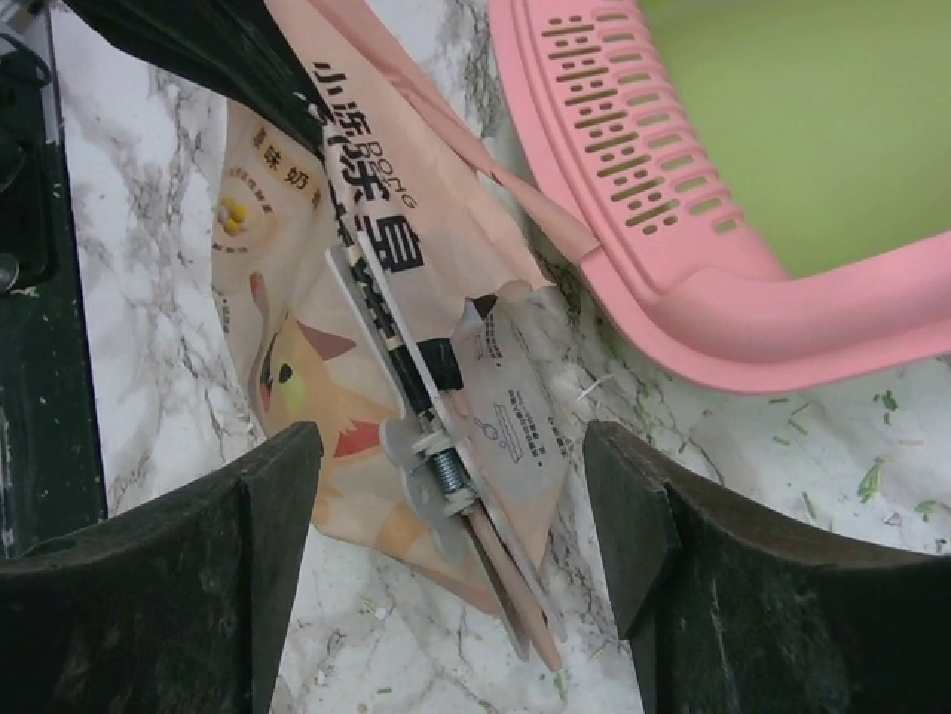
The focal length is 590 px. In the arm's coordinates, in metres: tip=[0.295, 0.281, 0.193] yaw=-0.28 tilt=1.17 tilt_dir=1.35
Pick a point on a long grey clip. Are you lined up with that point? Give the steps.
Long grey clip: at (439, 461)
Where the gripper would land if lowered vertically: (465, 443)
Offset right in the picture ≈ -0.008 m
Offset up in the picture ≈ -0.005 m
Picture right, in the arm's axes = (cos(yaw), sin(yaw)) = (cos(-0.28), sin(-0.28)) = (0.961, -0.276)
Picture up, in the arm's axes = (-sin(yaw), cos(yaw)) = (0.276, 0.961)
Move = offset right * picture right + offset up * picture up = -0.008 * (0.961, -0.276) + (-0.005) * (0.276, 0.961) = (-0.009, -0.003) m
Target = tip + move = (0.295, 0.281) + (-0.009, -0.003) = (0.286, 0.278) m
Distance to move = sqrt((-0.009)^2 + (-0.003)^2) = 0.009 m
Lined up (within 0.02 m)? 0.009 < 0.02, so yes
